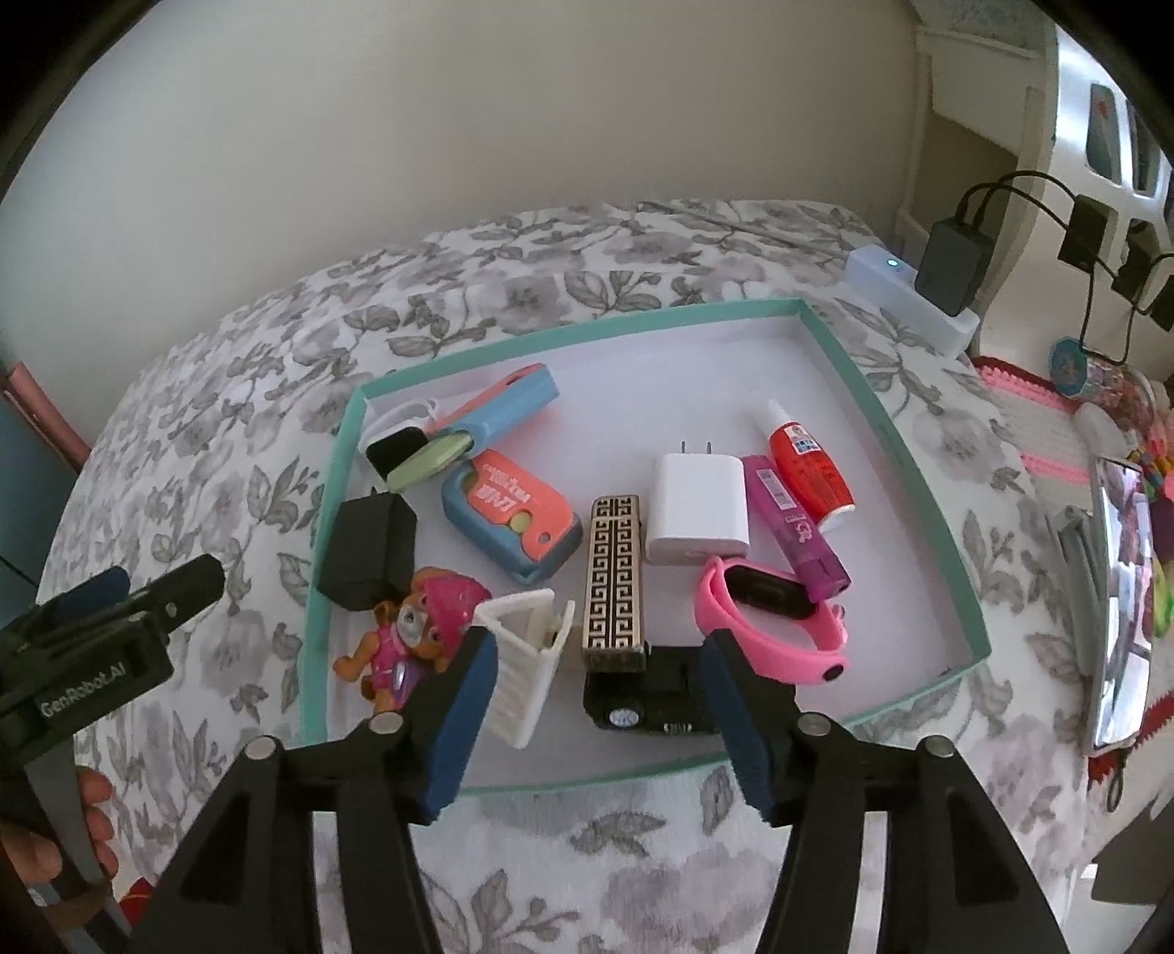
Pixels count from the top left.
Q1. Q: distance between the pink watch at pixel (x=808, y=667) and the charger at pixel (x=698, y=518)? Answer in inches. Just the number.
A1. 2.9

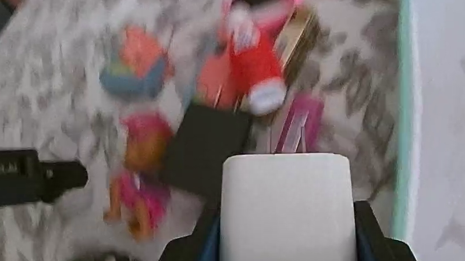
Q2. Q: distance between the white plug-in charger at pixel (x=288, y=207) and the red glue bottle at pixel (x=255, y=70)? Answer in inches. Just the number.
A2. 3.9

